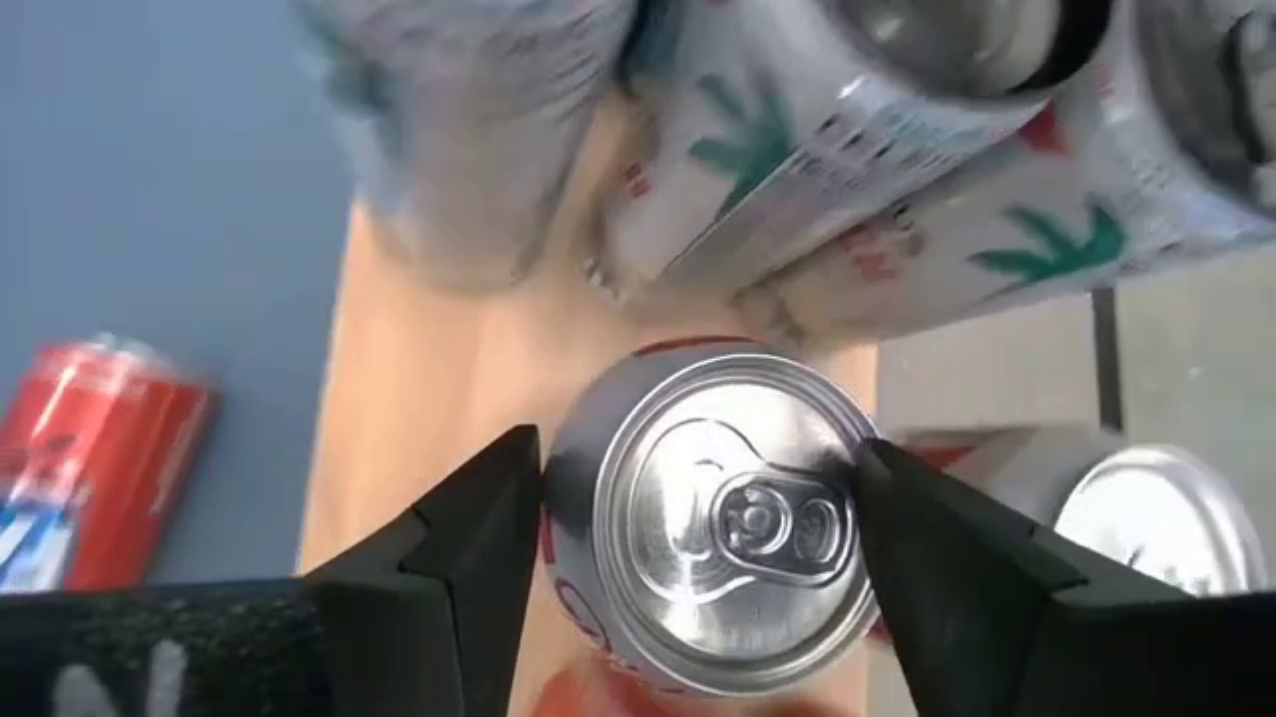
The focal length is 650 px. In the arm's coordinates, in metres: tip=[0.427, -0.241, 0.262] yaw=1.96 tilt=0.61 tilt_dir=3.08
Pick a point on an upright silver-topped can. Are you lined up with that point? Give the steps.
Upright silver-topped can: at (736, 522)
Where the gripper would land, going straight down: (706, 471)
Error right in the picture ≈ 0.001 m
Error up in the picture ≈ -0.008 m
Picture right, in the arm's axes = (cos(yaw), sin(yaw)) = (cos(1.96), sin(1.96)) = (-0.379, 0.925)
Picture up, in the arm's axes = (-sin(yaw), cos(yaw)) = (-0.925, -0.379)
Move = error right · picture right + error up · picture up = 0.001 · (-0.379, 0.925) + (-0.008) · (-0.925, -0.379) = (0.007, 0.004) m
Target = tip + move = (0.427, -0.241) + (0.007, 0.004) = (0.434, -0.237) m
Distance to move = √(0.007² + 0.004²) = 0.008 m
Lined up (within 0.02 m)? 0.008 < 0.02, so yes
